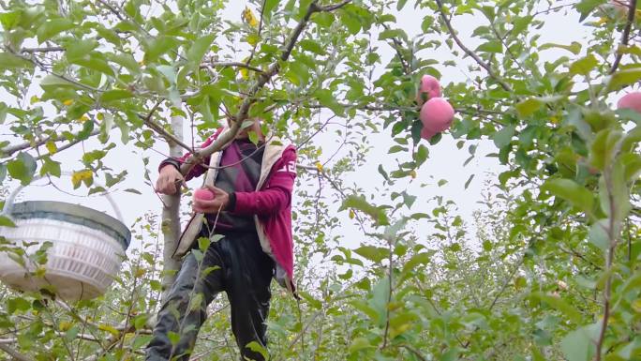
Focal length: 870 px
I'm wondering how far the tree trunk near <171, 219> is from the jacket sleeve near <271, 190>. Give it in feet.
Answer: 1.3 feet
Tell me the distance from the camera to the red jacket. Give it in feet.
Answer: 10.6 feet
How far into the scene is pixel <604, 145>, counting from the camera in feet?
Answer: 5.4 feet
Based on this photo, what's the distance between the basket rim near <73, 217> and the red jacket near <259, 205> in feet?
Answer: 2.2 feet
Is distance camera to the bunch of apples smaller than 4 feet?
Answer: no
